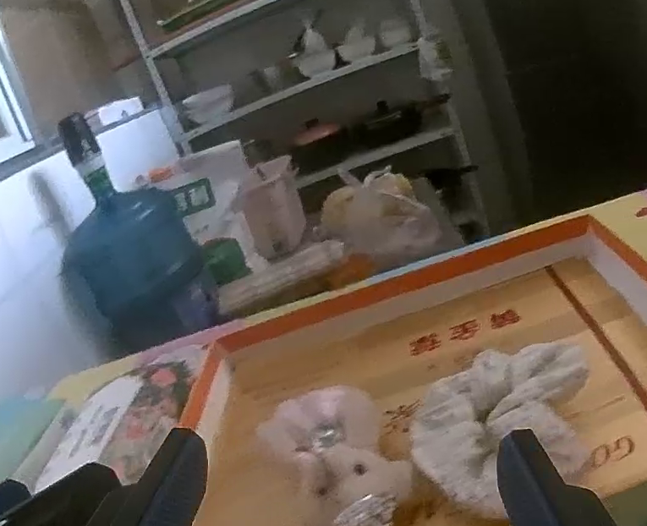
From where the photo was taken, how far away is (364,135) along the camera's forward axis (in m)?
1.989

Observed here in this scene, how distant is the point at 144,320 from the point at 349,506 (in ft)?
3.078

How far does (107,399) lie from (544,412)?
0.855 ft

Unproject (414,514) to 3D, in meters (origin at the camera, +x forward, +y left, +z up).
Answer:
(0.218, -0.041, -0.116)

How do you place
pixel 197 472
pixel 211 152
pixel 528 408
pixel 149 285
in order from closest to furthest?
pixel 197 472 → pixel 528 408 → pixel 149 285 → pixel 211 152

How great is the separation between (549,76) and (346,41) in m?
0.737

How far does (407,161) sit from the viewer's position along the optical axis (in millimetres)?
2028

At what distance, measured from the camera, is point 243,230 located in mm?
1393

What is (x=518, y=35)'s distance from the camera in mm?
1565

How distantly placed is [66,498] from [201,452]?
58 mm

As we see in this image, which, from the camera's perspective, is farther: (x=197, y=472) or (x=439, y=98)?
(x=439, y=98)

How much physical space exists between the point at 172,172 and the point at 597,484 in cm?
128.2

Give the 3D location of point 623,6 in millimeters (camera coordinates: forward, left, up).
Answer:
(1460, -1034, 932)

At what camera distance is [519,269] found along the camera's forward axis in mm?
360

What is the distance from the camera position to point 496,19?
155.1 centimetres

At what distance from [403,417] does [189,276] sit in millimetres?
857

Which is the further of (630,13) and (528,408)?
(630,13)

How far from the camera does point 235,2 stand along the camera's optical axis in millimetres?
1751

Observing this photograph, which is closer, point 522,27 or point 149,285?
point 149,285

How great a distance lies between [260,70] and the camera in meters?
1.930

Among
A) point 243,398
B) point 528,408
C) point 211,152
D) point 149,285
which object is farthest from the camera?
point 211,152

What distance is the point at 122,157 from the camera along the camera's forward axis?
145.5 cm

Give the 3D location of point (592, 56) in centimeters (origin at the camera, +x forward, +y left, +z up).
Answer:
(155.7, -92.5, 74.5)
